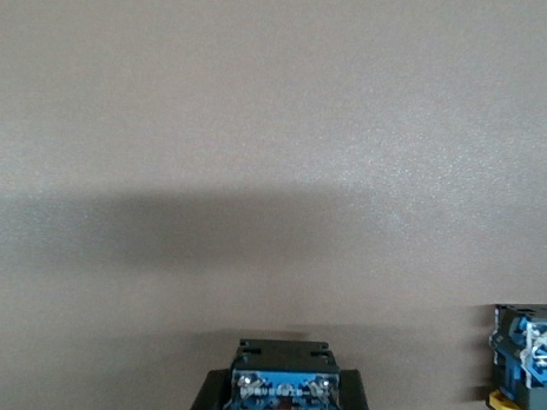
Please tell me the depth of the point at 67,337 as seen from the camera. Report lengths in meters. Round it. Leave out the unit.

0.19

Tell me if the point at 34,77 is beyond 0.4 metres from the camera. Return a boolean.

false

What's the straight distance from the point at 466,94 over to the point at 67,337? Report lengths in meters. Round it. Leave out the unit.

0.18

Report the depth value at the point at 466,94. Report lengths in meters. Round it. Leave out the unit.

0.17

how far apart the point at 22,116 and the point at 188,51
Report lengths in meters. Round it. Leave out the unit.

0.07

